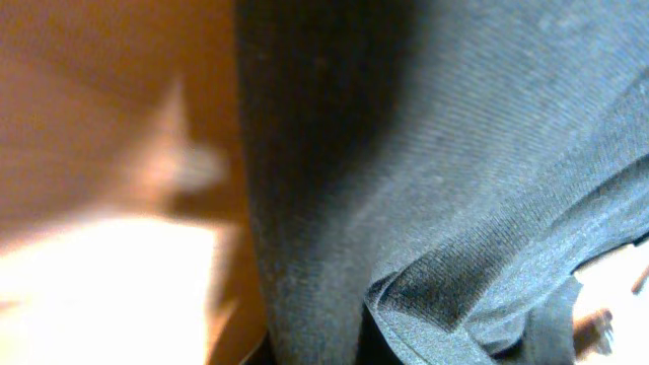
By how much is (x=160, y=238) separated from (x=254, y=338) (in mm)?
61

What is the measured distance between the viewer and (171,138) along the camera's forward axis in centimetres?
7.4

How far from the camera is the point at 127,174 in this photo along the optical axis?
73 mm

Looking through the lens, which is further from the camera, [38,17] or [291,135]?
[291,135]

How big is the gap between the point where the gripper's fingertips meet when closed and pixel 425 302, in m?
0.068

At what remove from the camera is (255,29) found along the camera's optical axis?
75 mm

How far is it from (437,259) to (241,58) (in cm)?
11.3

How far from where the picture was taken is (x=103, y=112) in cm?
6.5

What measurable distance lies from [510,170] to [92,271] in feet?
0.471

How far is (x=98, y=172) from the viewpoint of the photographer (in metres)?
0.071

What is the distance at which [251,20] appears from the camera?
0.244 ft

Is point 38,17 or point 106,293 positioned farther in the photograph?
point 106,293

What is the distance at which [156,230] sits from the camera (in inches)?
3.29

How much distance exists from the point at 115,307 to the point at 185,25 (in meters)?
0.076

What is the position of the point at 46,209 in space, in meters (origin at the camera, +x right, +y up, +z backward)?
(-0.060, -0.006, -0.070)

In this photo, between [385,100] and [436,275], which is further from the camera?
[436,275]

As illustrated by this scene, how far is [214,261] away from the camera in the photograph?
0.097m

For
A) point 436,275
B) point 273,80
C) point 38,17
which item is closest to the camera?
point 38,17

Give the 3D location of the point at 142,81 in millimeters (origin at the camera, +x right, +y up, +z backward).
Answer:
(-37, 20, -66)

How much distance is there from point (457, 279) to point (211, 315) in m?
0.107

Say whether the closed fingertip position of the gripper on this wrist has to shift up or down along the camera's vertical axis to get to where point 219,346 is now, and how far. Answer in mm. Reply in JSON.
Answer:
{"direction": "down", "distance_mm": 25}

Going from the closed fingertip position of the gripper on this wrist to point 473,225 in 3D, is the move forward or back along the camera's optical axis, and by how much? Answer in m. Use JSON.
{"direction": "forward", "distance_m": 0.046}

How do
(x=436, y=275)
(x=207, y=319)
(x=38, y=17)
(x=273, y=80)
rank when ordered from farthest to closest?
1. (x=436, y=275)
2. (x=207, y=319)
3. (x=273, y=80)
4. (x=38, y=17)

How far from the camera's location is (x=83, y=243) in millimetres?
77

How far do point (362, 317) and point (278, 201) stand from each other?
0.036 metres

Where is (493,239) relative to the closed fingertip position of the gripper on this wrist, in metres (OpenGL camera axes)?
(0.078, 0.008, -0.055)

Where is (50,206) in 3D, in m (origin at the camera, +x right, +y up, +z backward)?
(-0.059, -0.005, -0.070)
